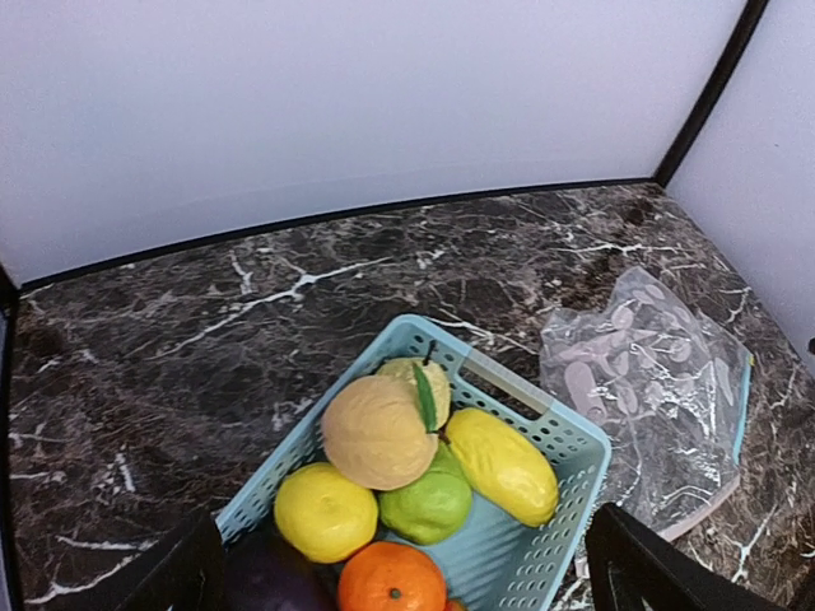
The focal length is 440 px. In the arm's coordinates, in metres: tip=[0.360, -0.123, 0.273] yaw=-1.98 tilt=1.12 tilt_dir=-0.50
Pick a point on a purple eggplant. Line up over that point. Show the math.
Purple eggplant: at (270, 578)
Where the gripper would land: (349, 583)
Offset right in the picture ≈ -0.050 m
Offset up in the picture ≈ -0.002 m
Picture right, in the arm's axes = (cos(yaw), sin(yaw)) = (cos(-1.98), sin(-1.98)) = (-0.398, -0.917)
Picture up, in the arm's axes = (-sin(yaw), cos(yaw)) = (0.917, -0.398)
Move = offset right × picture right + offset up × picture up = -0.050 × (-0.398, -0.917) + (-0.002) × (0.917, -0.398) = (0.018, 0.047) m
New position = tip + move = (0.360, -0.123) + (0.018, 0.047) = (0.378, -0.076) m
Distance to move = √(0.018² + 0.047²) = 0.050 m
Lined up already (within 0.02 m)? 0.050 ≥ 0.02, so no
